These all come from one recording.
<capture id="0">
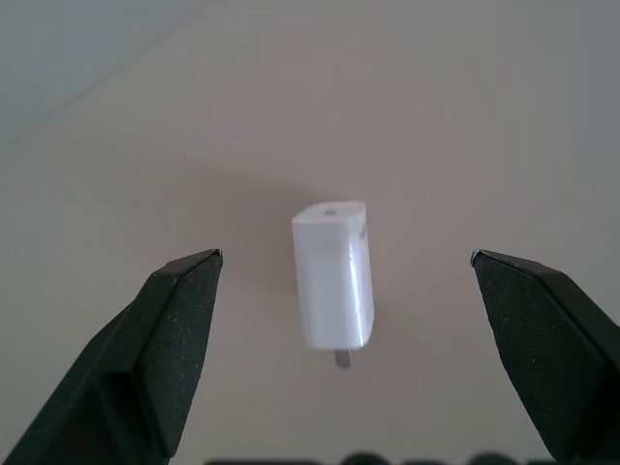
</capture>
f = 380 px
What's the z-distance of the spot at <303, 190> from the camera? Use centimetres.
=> 17.7 cm
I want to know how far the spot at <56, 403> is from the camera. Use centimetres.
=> 5.7 cm
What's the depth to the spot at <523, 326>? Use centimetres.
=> 8.1 cm
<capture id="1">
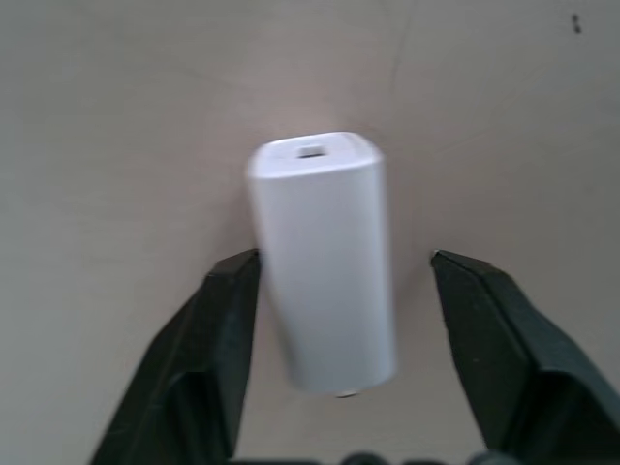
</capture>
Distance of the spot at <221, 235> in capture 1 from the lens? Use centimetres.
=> 10.2 cm
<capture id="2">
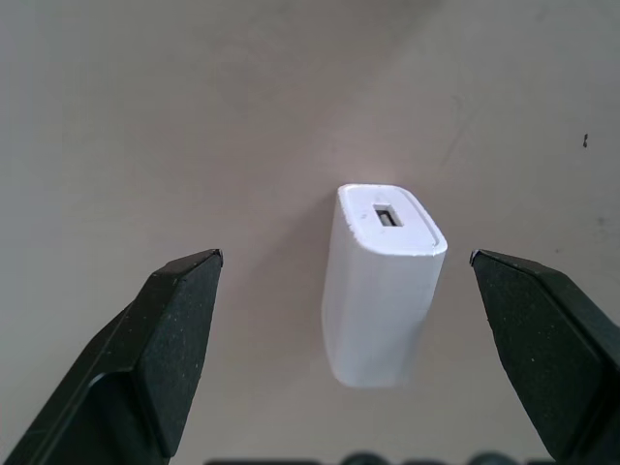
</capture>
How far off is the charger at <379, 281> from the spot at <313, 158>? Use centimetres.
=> 4.7 cm
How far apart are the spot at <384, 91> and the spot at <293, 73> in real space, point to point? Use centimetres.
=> 2.7 cm
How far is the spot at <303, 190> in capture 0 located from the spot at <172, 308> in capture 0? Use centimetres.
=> 11.3 cm
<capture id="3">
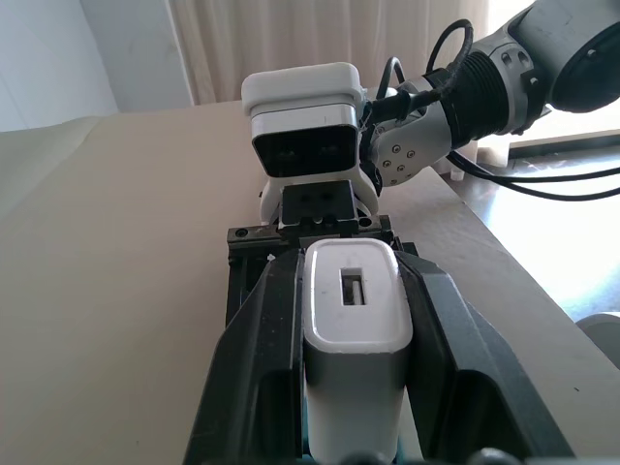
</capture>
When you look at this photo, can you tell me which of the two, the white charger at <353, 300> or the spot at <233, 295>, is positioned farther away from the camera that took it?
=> the spot at <233, 295>
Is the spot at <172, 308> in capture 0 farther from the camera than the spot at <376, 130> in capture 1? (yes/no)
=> no
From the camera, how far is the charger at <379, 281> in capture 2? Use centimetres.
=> 9.3 cm
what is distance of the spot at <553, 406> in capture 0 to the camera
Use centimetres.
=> 7.0 cm
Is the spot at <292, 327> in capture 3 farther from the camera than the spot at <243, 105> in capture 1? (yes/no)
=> no
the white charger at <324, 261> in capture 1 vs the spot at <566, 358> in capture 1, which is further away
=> the white charger at <324, 261> in capture 1
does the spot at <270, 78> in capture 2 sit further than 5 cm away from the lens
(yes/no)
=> yes
